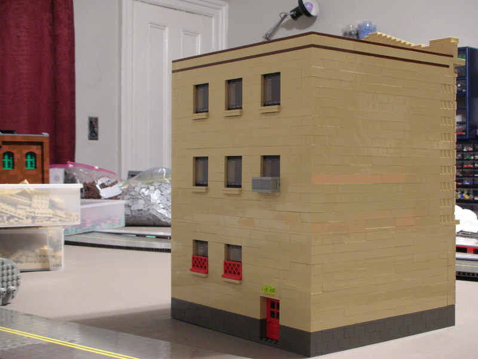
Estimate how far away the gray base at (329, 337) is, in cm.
92.0
